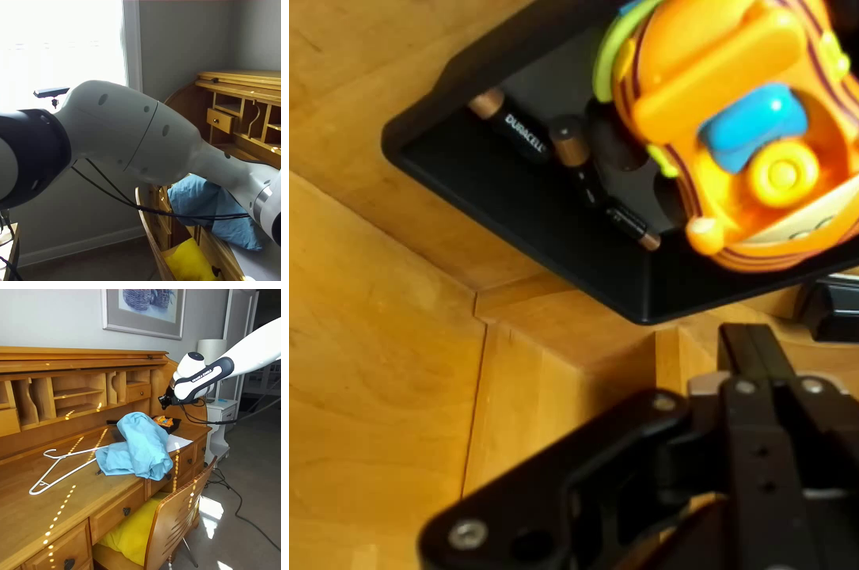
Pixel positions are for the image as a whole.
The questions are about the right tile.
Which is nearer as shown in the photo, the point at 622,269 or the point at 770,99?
the point at 770,99

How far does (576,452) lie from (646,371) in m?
0.339

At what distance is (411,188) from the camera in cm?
30.5

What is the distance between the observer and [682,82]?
14.3cm

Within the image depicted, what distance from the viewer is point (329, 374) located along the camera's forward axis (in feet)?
0.955

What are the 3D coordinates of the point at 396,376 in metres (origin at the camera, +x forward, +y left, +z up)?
(0.324, 0.094, -0.049)

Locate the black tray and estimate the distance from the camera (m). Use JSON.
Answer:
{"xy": [530, 190], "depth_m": 0.260}

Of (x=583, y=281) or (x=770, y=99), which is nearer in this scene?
(x=770, y=99)

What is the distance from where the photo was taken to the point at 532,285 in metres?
0.370

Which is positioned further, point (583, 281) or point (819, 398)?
point (583, 281)

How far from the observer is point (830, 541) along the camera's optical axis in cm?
7.9

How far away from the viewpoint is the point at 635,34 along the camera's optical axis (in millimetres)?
148

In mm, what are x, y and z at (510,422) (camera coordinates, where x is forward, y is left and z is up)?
(382, 40, -89)

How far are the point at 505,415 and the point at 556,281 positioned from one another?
9.4 centimetres

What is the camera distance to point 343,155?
288mm

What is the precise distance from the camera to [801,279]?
265mm

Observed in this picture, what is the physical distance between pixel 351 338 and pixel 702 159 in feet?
0.704

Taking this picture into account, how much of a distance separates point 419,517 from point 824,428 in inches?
10.43

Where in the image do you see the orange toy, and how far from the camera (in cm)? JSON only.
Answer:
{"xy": [760, 128], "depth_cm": 15.1}
